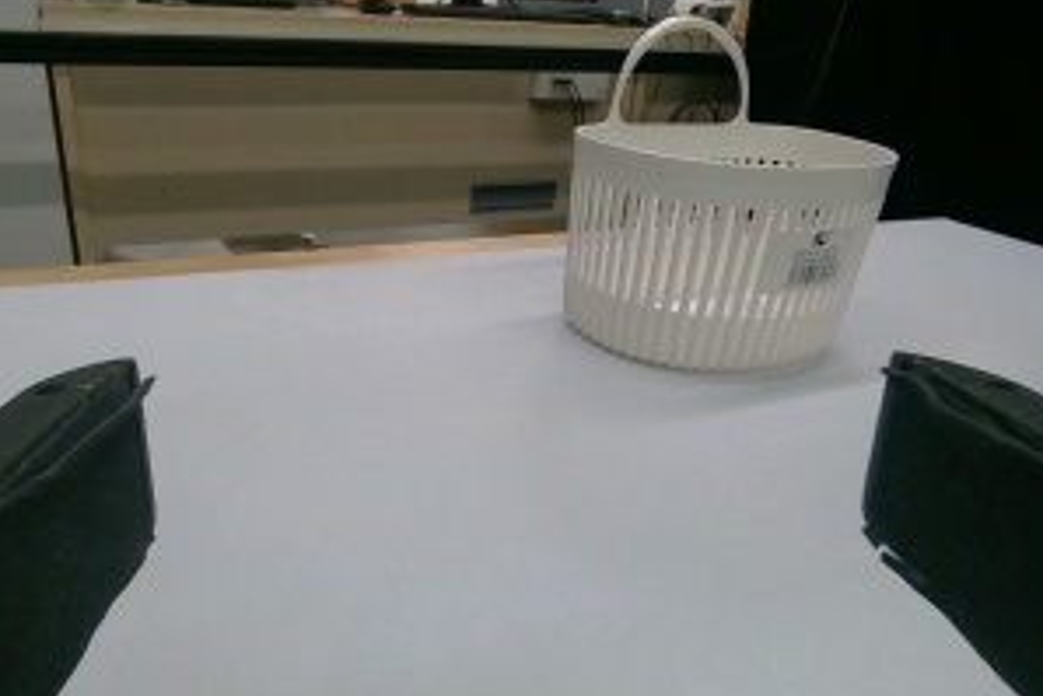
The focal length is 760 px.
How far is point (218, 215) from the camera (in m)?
1.478
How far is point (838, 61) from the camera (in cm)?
116.0
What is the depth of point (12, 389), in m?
0.319
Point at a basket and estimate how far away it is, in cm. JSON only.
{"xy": [715, 243], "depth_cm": 33.4}
